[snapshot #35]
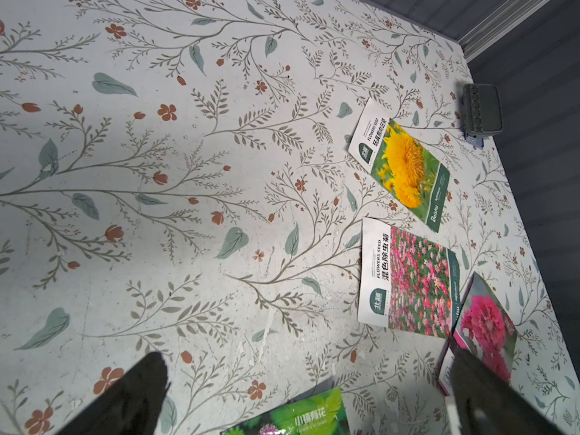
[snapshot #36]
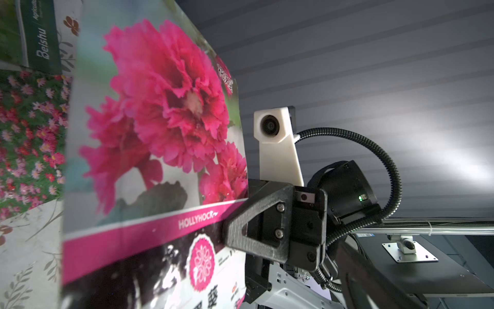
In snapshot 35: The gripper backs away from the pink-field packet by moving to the left.
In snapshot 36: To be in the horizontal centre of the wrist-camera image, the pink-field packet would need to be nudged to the right.
